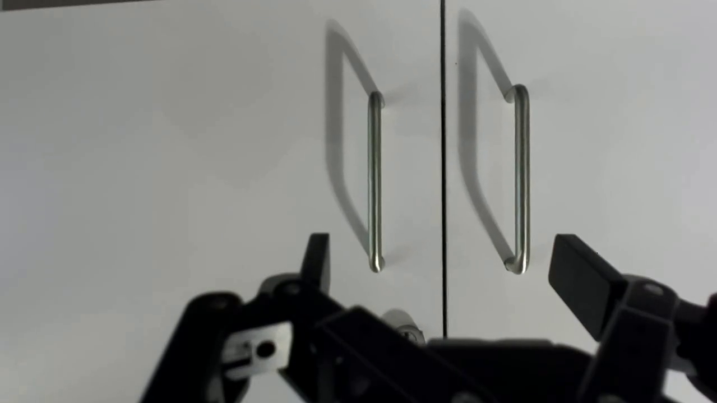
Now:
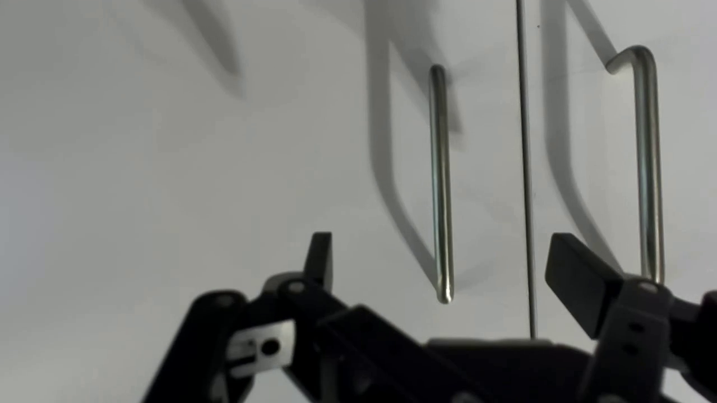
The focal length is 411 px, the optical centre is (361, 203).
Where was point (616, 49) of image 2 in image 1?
[512, 83]
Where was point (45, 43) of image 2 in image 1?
[65, 57]
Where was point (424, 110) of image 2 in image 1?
[367, 124]
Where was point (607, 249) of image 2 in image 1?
[501, 234]
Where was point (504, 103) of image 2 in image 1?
[428, 121]
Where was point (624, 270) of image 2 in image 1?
[513, 251]
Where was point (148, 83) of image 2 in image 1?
[150, 93]
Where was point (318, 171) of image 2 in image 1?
[284, 169]
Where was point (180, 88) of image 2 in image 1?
[176, 99]
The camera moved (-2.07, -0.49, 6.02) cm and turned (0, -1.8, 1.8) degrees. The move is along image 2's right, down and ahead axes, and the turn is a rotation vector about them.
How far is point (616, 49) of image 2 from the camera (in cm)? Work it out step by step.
Match in image 1: (512, 83)
Lens distortion: small
With the camera's turn undone = (512, 83) rotated by (0, 1.8, -1.8) degrees = (523, 77)
Parallax in x = 523 − 616 = -93 px
Pixels from centre = 523 − 361 = 162 px
Depth = (focal length × move right − pixels from centre × move ahead) ÷ parallax = (411 × (-2.07) − 162 × 6.02) ÷ (-93) = (-850.77 − 975.24) ÷ (-93) = -1826.01 ÷ (-93) = 19.6 cm
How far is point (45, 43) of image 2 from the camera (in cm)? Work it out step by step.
Match in image 1: (65, 57)
Lens distortion: small
With the camera's turn undone = (65, 57) rotated by (0, 1.8, -1.8) degrees = (80, 69)
Parallax in x = 80 − 45 = 35 px
Pixels from centre = 80 − 361 = -281 px
Depth = (focal length × move right − pixels from centre × move ahead) ÷ parallax = (411 × (-2.07) − (-281) × 6.02) ÷ 35 = (-850.77 − (-1691.62)) ÷ 35 = 840.85 ÷ 35 = 24.0 cm
